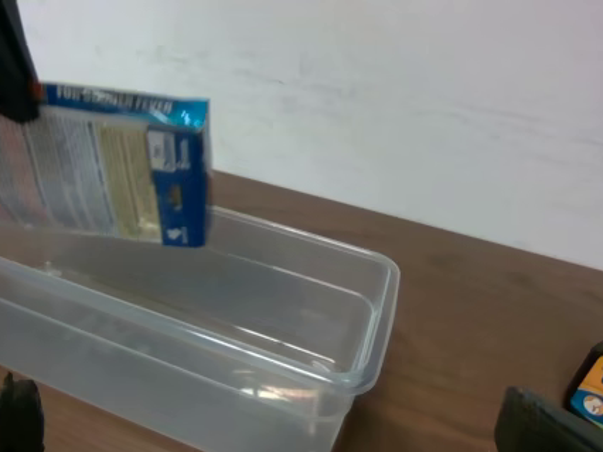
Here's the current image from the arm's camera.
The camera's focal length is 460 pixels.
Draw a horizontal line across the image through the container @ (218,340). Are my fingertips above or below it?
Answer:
below
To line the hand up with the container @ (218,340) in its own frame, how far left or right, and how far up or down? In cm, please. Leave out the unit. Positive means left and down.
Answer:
[2.5, 6.0]
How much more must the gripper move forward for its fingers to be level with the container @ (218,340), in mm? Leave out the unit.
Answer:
113
